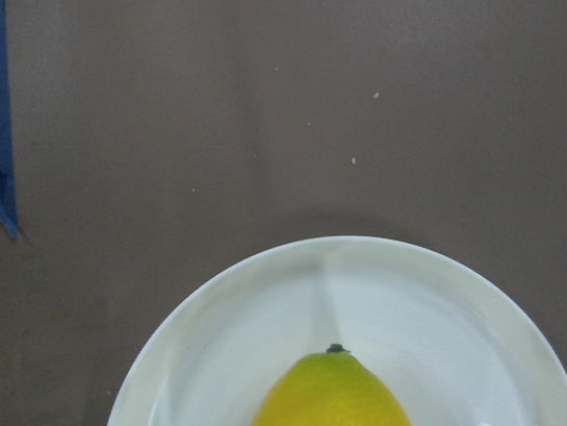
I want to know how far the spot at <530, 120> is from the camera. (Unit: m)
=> Measured from the camera, the spot at <530, 120> is 0.204 m away.
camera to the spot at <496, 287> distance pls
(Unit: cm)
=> In camera coordinates, the spot at <496, 287> has a depth of 18.6 cm.
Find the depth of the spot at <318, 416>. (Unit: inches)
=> From where the picture was taken, the spot at <318, 416> is about 5.6 in away.
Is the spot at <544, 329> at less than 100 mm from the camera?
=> no
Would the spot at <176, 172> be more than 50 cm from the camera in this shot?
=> no
